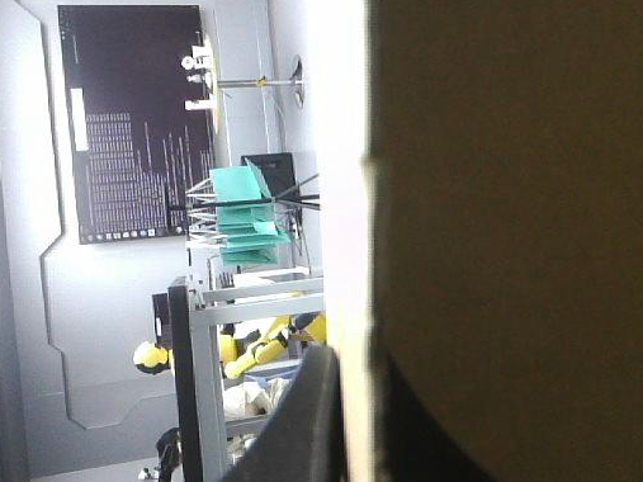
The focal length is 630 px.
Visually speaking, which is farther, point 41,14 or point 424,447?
point 41,14

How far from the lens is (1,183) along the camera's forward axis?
209.29 inches

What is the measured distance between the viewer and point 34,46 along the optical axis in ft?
17.519

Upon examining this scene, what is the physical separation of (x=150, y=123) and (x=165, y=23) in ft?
2.895

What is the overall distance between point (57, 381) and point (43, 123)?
7.093 feet

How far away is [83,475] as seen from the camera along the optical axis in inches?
213.33

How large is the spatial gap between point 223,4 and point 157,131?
1.280 metres

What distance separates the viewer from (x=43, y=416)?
17.682ft

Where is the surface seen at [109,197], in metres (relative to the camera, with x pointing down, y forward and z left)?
(-0.375, 5.424, 1.800)

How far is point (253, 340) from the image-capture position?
340.9 centimetres

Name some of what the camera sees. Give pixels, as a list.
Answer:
- board (551, 245)

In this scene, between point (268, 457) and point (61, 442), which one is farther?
point (61, 442)

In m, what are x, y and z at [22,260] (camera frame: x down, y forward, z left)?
(0.160, 5.343, 2.477)

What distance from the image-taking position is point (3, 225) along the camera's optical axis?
528.1 centimetres

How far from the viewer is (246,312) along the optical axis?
1595 mm

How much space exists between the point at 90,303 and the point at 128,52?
85.55 inches

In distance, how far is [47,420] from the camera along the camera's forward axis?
17.706ft

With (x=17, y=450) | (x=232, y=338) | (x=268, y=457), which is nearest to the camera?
(x=268, y=457)
